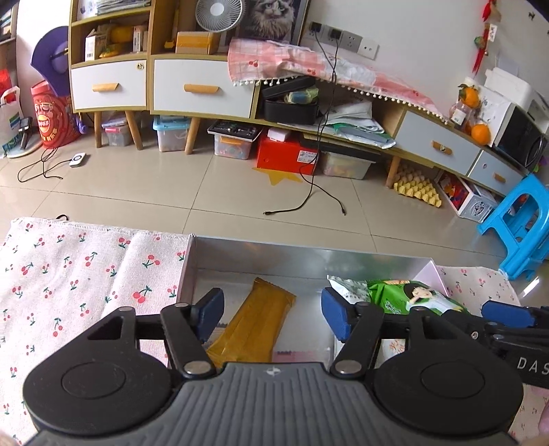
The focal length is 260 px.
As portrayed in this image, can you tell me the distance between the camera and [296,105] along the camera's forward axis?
755 millimetres

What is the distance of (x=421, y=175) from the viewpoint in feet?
3.724

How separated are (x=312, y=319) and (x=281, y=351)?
5.0 cm

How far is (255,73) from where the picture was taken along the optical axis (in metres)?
0.687

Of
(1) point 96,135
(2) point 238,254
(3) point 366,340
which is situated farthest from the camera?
(1) point 96,135

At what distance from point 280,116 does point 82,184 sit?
748 mm

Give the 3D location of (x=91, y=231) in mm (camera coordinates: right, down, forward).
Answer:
(-196, -2, 226)

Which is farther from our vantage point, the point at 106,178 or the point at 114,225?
the point at 106,178

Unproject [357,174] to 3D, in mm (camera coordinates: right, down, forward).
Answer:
(356, -245, 1014)

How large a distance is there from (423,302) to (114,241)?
291 mm

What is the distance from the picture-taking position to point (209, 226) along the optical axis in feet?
2.322

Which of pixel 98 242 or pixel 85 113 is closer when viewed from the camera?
pixel 98 242

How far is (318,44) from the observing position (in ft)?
2.490

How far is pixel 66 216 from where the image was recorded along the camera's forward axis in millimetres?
622

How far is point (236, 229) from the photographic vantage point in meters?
0.719

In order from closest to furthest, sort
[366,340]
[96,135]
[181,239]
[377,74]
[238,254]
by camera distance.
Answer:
1. [366,340]
2. [238,254]
3. [181,239]
4. [377,74]
5. [96,135]

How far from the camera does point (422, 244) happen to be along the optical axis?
2.777ft

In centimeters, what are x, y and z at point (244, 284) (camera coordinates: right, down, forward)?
(-2.4, 4.5, 21.9)

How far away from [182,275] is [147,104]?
852mm

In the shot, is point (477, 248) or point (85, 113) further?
point (477, 248)

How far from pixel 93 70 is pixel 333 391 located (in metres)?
1.071

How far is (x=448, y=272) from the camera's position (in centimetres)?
29.3

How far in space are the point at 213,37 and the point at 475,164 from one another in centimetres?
119.7
